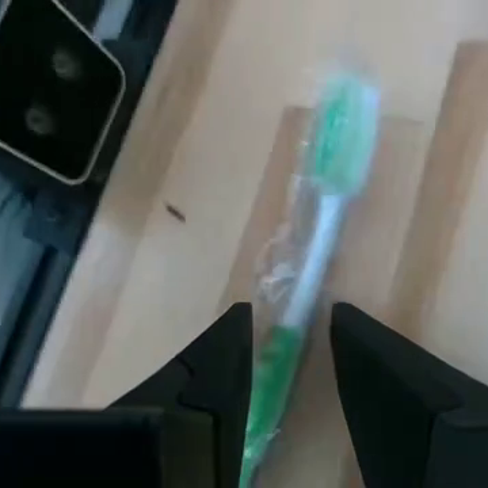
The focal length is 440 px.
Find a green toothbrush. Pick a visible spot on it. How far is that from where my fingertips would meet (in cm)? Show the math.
Where the fingertips would meet: at (293, 320), depth ≈ 10.9 cm
Green toothbrush: at (339, 155), depth ≈ 12.0 cm
Forward = object depth − fingertip depth = 12.0 − 10.9 = 1.1 cm
Right of the fingertips ≈ 1.4 cm
Down from the fingertips ≈ -4.3 cm
Total distance = √(forward² + right² + down²) = √(1.1² + 1.4² + (-4.3)²) = 4.7 cm
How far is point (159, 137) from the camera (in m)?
0.145
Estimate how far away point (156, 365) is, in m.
0.125
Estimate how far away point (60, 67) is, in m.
0.123
